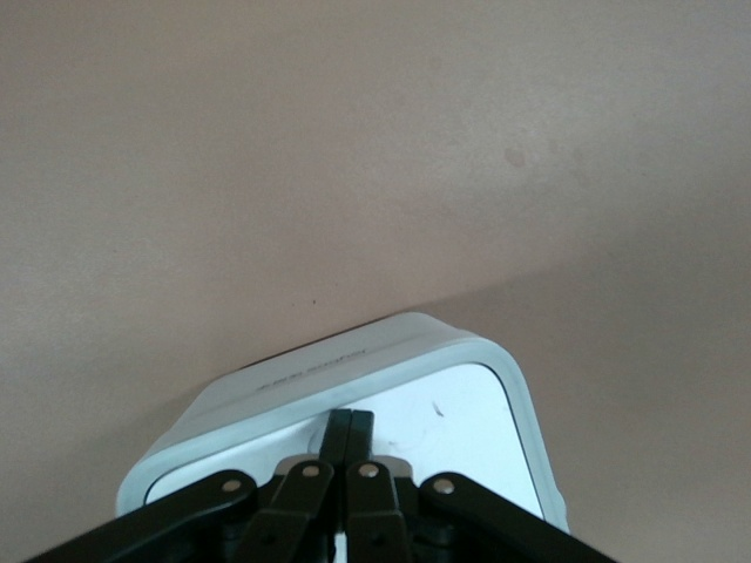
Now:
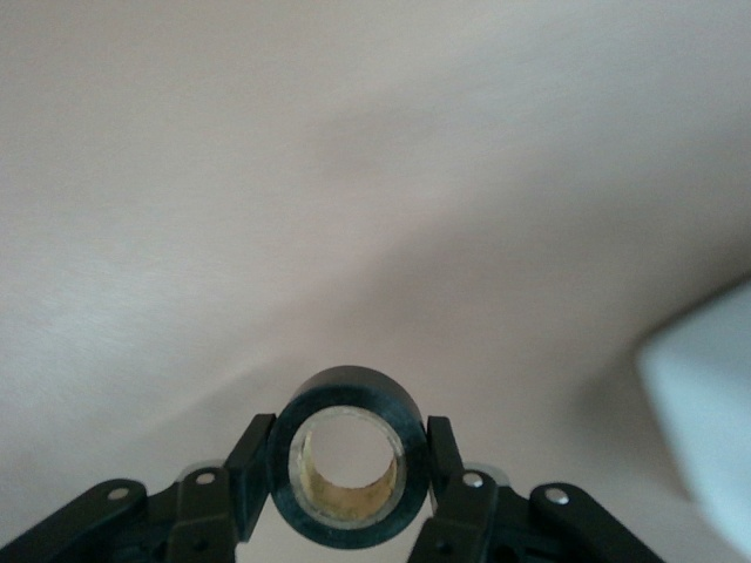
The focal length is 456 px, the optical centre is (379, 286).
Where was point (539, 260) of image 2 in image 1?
[113, 285]
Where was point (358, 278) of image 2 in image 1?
out of view
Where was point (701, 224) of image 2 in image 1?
[291, 276]
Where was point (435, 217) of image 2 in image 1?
[3, 227]
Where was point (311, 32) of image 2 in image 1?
out of view
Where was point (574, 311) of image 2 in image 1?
[150, 341]
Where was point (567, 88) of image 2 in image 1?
[152, 128]
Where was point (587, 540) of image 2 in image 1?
on the gripper
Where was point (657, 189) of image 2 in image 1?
[244, 235]
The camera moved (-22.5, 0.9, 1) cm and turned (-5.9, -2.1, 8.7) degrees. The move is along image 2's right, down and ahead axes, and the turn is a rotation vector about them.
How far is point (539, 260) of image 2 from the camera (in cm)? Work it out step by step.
Same point in image 1: (113, 285)
Lens distortion: small
Corrected for the turn = (113, 285) rotated by (5.9, 2.1, -8.7) degrees = (134, 277)
Parallax in x = 134 - 539 = -405 px
Pixels from centre = 134 - 379 = -245 px
Depth = (focal length × move right - pixels from centre × move ahead) / parallax = (456 × (-22.5) - (-245) × 1) / (-405) = (-10260 - (-245)) / (-405) = -10015 / (-405) = 24.7 cm
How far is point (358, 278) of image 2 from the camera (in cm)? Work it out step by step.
Same point in image 1: out of view, so can't triangulate
Estimated depth ≈ 23.4 cm
